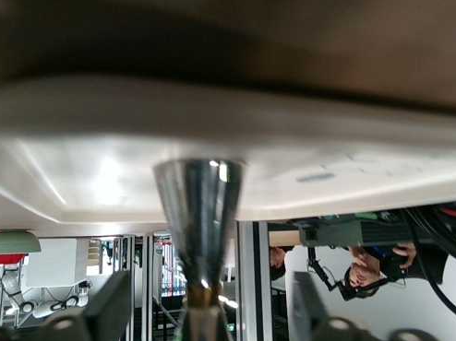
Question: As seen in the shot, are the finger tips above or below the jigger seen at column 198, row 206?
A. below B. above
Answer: A

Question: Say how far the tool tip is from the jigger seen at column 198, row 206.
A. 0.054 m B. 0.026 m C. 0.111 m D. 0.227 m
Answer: A

